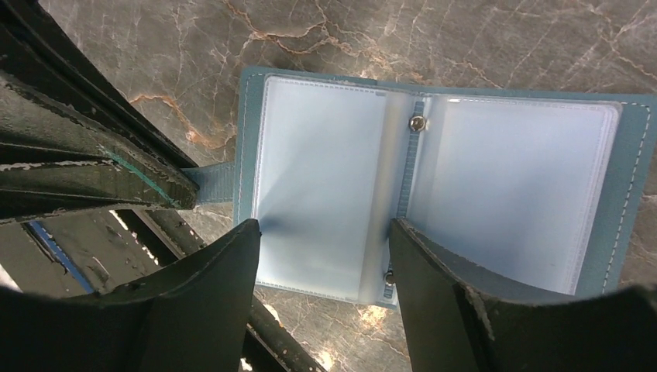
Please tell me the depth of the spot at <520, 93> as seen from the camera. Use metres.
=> 0.132 m
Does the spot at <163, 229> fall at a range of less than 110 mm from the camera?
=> no
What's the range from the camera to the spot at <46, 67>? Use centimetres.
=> 9.8 cm
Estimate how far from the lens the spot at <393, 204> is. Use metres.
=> 0.144 m
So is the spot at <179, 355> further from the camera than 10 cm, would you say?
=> no
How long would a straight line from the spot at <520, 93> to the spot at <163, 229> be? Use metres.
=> 0.205 m
